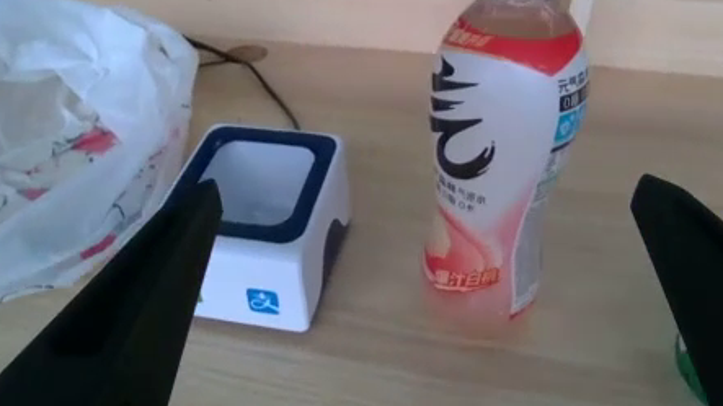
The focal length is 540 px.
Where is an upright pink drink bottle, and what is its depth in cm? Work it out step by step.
Location: (508, 136)
Endpoints: (431, 108), (579, 123)
Span in the image = √((579 − 431)² + (123 − 108)²) = 149 px
Physical span ≈ 6.0 cm
Depth = focal length × physical span / span in the image = 540 × 6.0 / 149 = 21.7 cm
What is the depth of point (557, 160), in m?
0.225
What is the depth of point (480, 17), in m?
0.204
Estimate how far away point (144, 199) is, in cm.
36.8
